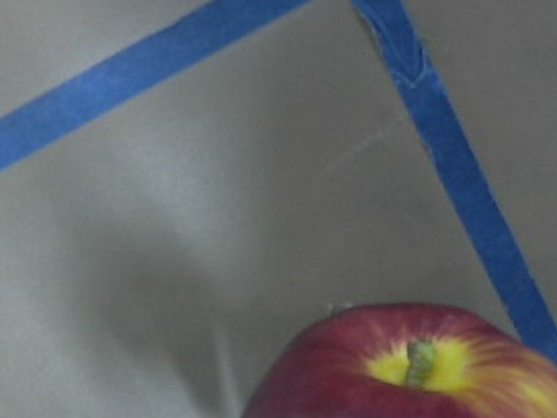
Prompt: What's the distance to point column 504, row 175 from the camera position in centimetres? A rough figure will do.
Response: Approx. 16 cm

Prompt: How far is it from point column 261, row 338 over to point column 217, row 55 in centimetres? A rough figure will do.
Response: Approx. 7 cm

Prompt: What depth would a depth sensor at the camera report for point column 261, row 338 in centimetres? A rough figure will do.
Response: Approx. 17 cm

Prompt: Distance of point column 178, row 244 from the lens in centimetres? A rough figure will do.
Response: Approx. 17 cm

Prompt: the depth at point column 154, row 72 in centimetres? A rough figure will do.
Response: Approx. 16 cm

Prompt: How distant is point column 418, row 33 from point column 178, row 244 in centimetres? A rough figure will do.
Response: Approx. 7 cm

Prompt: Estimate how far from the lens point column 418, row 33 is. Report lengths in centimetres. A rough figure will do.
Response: Approx. 15 cm

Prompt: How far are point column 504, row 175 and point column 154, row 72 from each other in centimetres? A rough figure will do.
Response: Approx. 8 cm

